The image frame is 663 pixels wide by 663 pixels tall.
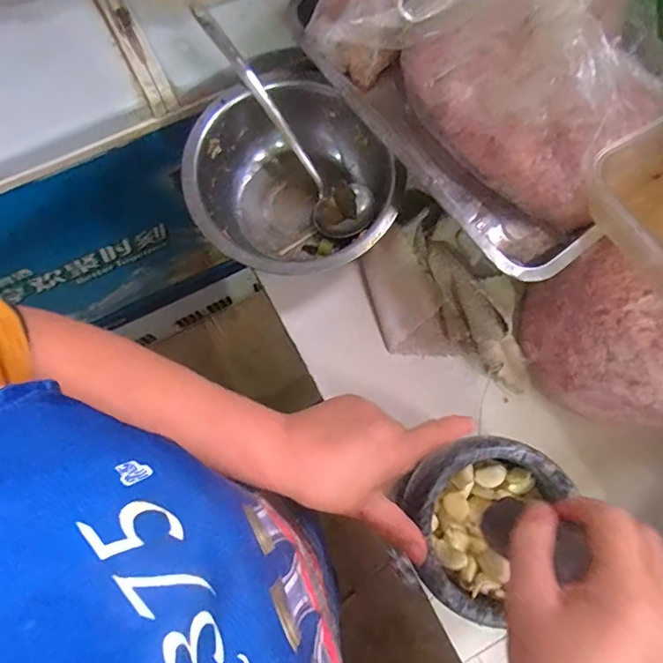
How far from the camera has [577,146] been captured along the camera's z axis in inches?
17.22

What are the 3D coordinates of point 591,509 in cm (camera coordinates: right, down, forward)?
(14.9, 10.2, 29.1)

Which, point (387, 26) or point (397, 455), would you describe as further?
point (387, 26)

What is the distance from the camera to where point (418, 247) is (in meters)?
0.58

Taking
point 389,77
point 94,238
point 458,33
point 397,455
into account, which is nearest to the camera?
point 397,455

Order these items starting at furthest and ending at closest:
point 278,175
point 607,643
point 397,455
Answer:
1. point 278,175
2. point 397,455
3. point 607,643

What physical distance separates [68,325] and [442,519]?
1.094 feet

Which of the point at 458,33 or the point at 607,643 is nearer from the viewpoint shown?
the point at 607,643

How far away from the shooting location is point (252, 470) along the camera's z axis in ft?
1.13

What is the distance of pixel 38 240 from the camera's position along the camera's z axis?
2.280 feet

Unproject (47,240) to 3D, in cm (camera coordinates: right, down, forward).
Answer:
(-39.3, -12.6, 70.3)

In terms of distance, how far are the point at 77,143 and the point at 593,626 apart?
2.060 feet

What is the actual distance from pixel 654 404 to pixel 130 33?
0.66m

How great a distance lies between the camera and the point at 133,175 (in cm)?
65.7

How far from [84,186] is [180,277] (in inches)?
16.70

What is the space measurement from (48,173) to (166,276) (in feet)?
1.44

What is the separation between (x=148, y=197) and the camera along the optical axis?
72.1cm

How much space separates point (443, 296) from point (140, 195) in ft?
1.44

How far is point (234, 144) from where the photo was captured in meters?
0.57

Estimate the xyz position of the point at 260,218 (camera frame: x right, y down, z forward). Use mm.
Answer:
(-84, -133, 599)

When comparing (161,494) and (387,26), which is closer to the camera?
(161,494)

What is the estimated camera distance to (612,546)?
0.881 ft

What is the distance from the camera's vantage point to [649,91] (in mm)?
433
